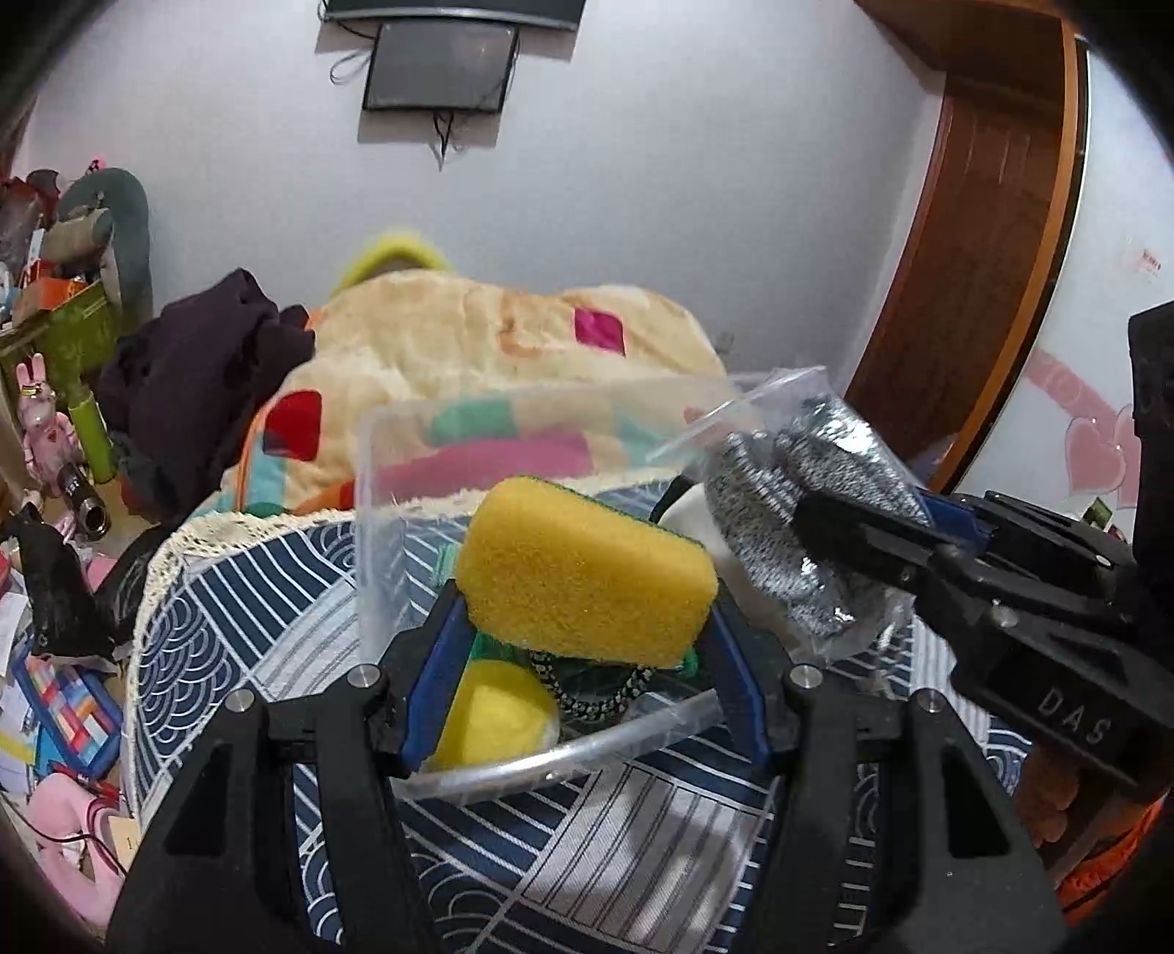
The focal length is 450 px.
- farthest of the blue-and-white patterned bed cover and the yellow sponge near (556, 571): blue-and-white patterned bed cover
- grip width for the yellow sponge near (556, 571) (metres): 0.039
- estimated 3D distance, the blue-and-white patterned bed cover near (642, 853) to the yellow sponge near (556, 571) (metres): 0.127
